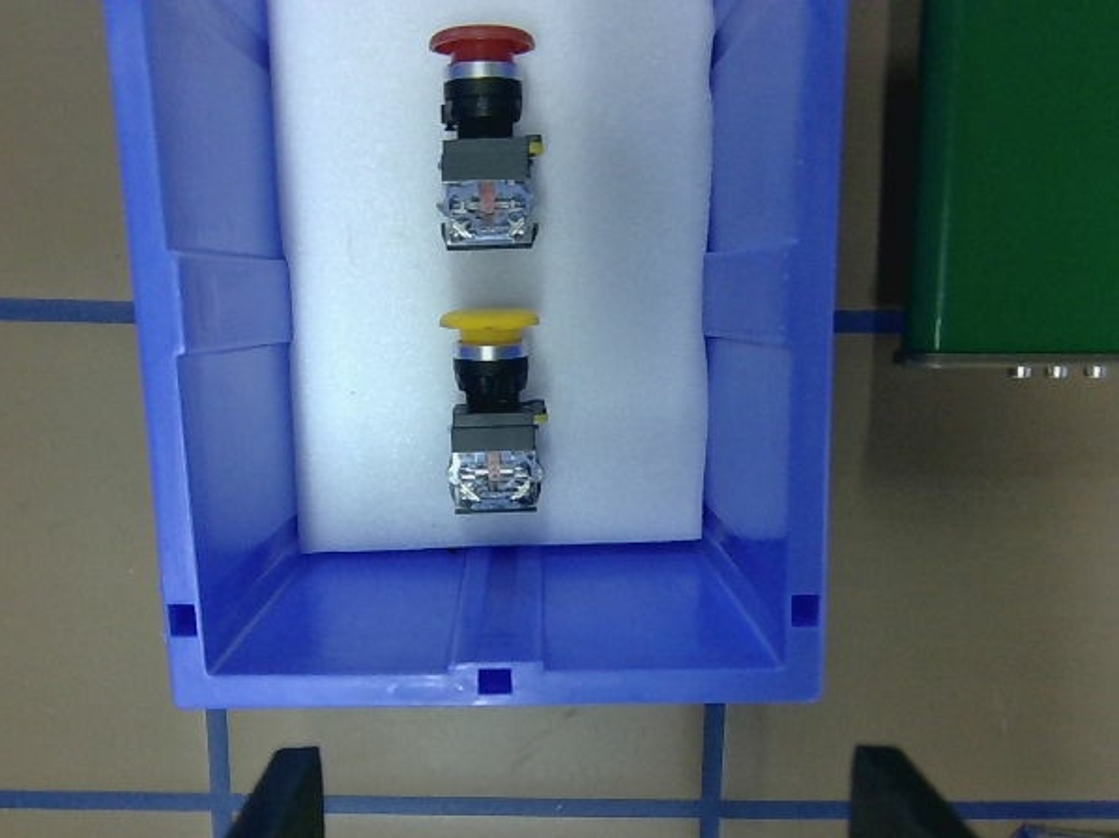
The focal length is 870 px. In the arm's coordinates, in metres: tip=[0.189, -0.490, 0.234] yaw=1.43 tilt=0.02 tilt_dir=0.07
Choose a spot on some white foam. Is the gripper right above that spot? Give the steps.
White foam: pixel (616, 75)
Going straight down, the gripper lands at: (557, 520)
Offset right in the image ≈ 0.025 m
Offset up in the image ≈ 0.178 m
Image right, in the arm's axes = (cos(yaw), sin(yaw)) = (cos(1.43), sin(1.43)) = (0.140, 0.990)
Image up, in the arm's axes = (-sin(yaw), cos(yaw)) = (-0.990, 0.140)
Move = offset right · image right + offset up · image up = 0.025 · (0.140, 0.990) + 0.178 · (-0.990, 0.140) = (-0.173, 0.050) m
Goal = tip + move = (0.189, -0.490) + (-0.173, 0.050) = (0.016, -0.440) m
Distance to move = √((-0.173)² + 0.050²) = 0.180 m
Lined up (within 0.02 m)? 0.180 ≥ 0.02, so no
